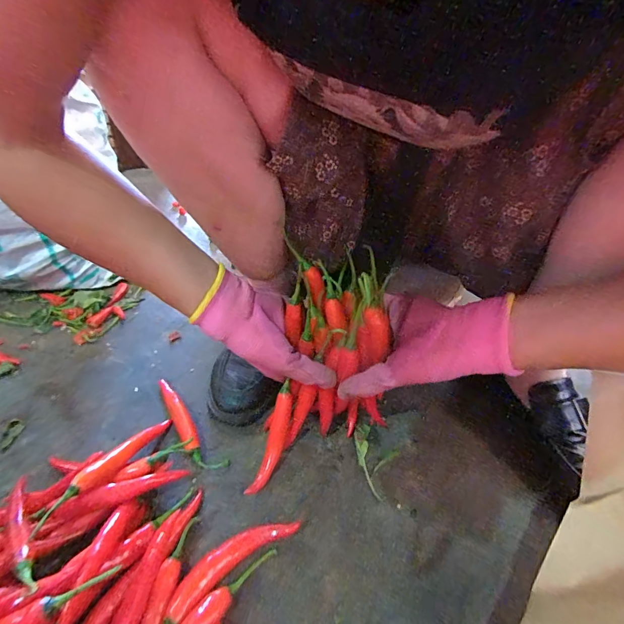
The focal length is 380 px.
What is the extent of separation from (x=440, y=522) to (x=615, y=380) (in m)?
0.200

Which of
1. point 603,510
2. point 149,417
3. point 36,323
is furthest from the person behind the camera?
point 36,323

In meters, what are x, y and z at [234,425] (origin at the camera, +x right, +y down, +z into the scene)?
(-0.087, 0.128, 0.428)

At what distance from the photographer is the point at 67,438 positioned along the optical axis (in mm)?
417

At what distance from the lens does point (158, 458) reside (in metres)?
0.376

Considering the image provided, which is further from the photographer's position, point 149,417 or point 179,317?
point 179,317

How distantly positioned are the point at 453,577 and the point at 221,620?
0.647ft

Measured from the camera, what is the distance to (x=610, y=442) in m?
0.273

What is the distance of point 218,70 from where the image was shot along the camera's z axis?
25.4 centimetres

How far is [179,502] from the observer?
0.360m

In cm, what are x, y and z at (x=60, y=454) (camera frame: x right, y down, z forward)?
(-26.6, 15.1, 40.2)

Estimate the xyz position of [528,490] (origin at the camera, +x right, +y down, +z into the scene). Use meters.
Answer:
(0.214, 0.176, 0.374)

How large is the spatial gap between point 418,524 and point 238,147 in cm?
37.9

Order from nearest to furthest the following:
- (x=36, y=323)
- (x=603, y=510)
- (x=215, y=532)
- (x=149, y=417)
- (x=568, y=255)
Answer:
(x=603, y=510) < (x=568, y=255) < (x=215, y=532) < (x=149, y=417) < (x=36, y=323)

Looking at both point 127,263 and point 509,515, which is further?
point 509,515

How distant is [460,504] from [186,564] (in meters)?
0.260

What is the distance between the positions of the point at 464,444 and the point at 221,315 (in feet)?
0.957

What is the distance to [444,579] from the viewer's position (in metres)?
0.330

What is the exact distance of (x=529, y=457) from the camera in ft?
1.268

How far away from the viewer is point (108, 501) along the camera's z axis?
0.338m

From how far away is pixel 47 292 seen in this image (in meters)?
0.624

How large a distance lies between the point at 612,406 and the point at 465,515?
17.1 cm

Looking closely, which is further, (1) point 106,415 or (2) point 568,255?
(1) point 106,415
